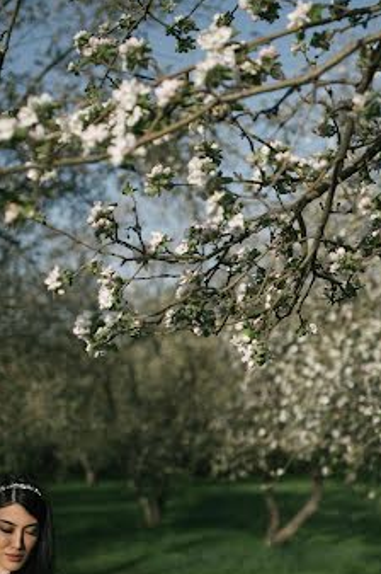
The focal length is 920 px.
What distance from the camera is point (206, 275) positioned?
469 centimetres

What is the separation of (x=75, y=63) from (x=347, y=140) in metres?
1.70

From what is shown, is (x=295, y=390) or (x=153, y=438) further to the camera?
(x=153, y=438)

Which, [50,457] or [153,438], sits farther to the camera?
[50,457]

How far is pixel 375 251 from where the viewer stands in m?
4.89

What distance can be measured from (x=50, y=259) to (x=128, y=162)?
16.2 m

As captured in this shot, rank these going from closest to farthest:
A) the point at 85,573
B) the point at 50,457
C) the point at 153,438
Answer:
the point at 85,573, the point at 153,438, the point at 50,457

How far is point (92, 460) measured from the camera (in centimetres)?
3903

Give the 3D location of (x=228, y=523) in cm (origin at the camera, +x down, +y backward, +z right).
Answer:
(720, -2765, 117)

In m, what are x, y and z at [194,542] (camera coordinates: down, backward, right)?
(6.60, -23.46, 0.11)

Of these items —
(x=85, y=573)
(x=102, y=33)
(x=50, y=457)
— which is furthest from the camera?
(x=50, y=457)

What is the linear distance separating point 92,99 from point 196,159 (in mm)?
620

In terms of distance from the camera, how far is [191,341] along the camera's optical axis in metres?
29.0

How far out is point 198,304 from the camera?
4739mm

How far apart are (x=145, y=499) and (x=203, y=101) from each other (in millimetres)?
25157

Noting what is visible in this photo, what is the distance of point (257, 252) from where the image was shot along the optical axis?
4.79m

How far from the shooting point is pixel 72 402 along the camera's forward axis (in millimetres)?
31243

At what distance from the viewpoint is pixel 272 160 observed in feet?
14.4

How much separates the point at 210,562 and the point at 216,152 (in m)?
16.9

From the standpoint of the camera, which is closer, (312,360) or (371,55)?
(371,55)

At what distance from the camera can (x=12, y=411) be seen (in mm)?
18821

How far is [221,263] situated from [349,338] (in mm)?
10714

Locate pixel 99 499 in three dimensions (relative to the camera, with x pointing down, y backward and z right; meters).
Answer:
(8.49, -36.31, -3.63)
